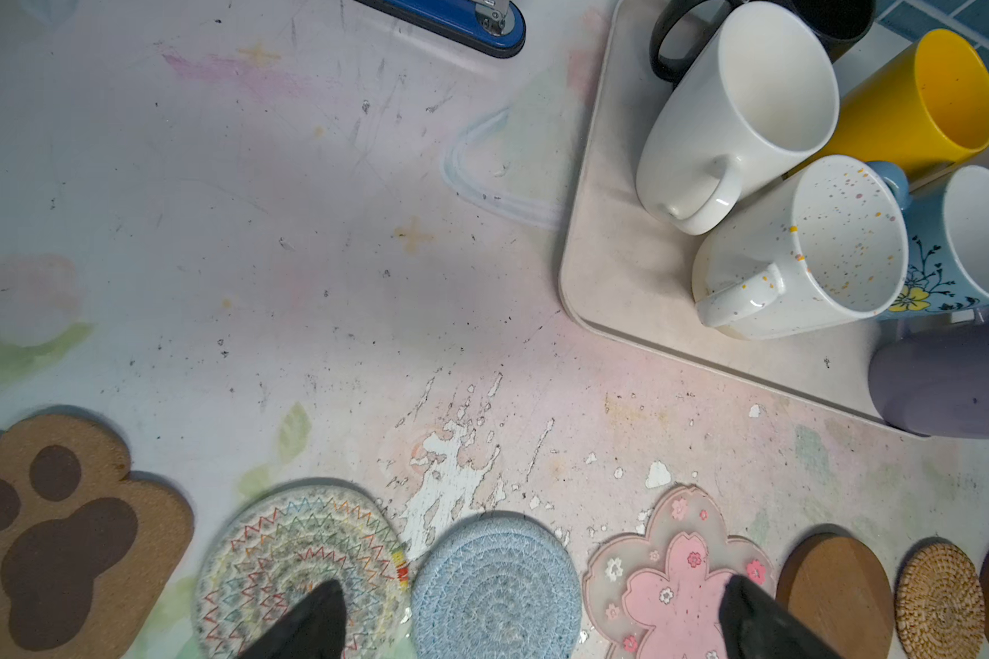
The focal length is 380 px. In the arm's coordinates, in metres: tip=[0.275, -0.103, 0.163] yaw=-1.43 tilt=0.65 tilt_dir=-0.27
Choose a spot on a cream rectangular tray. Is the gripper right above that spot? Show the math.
Cream rectangular tray: pixel (623, 285)
Where the gripper would land: (456, 485)
Gap right in the image ≈ 0.119 m
Gap up in the image ≈ 0.131 m
Image right, in the arm's axes = (cos(yaw), sin(yaw)) = (cos(-1.43), sin(-1.43)) = (0.140, -0.990)
Image up, in the arm's axes = (-sin(yaw), cos(yaw)) = (0.990, 0.140)
Move = gap right * image right + gap up * image up = 0.119 * (0.140, -0.990) + 0.131 * (0.990, 0.140) = (0.146, -0.099) m
Target = tip + move = (0.275, -0.103) + (0.146, -0.099) = (0.421, -0.202) m
Length of the move = sqrt(0.146^2 + (-0.099)^2) = 0.176 m
Lined up (within 0.02 m)? 0.176 >= 0.02, so no
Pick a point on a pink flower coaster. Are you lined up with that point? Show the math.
Pink flower coaster: pixel (657, 577)
Where the gripper would land: (456, 485)
Gap right in the image ≈ 0.141 m
Gap up in the image ≈ -0.066 m
Image right, in the arm's axes = (cos(yaw), sin(yaw)) = (cos(-1.43), sin(-1.43)) = (0.140, -0.990)
Image up, in the arm's axes = (-sin(yaw), cos(yaw)) = (0.990, 0.140)
Move = gap right * image right + gap up * image up = 0.141 * (0.140, -0.990) + (-0.066) * (0.990, 0.140) = (-0.046, -0.149) m
Target = tip + move = (0.275, -0.103) + (-0.046, -0.149) = (0.229, -0.252) m
Length of the move = sqrt((-0.046)^2 + (-0.149)^2) = 0.156 m
Lined up (within 0.02 m)? 0.156 >= 0.02, so no
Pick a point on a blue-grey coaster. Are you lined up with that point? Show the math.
Blue-grey coaster: pixel (498, 584)
Where the gripper would land: (456, 485)
Gap right in the image ≈ 0.025 m
Gap up in the image ≈ -0.056 m
Image right, in the arm's axes = (cos(yaw), sin(yaw)) = (cos(-1.43), sin(-1.43)) = (0.140, -0.990)
Image up, in the arm's axes = (-sin(yaw), cos(yaw)) = (0.990, 0.140)
Move = gap right * image right + gap up * image up = 0.025 * (0.140, -0.990) + (-0.056) * (0.990, 0.140) = (-0.052, -0.033) m
Target = tip + move = (0.275, -0.103) + (-0.052, -0.033) = (0.223, -0.136) m
Length of the move = sqrt((-0.052)^2 + (-0.033)^2) = 0.062 m
Lined up (within 0.02 m)? 0.062 >= 0.02, so no
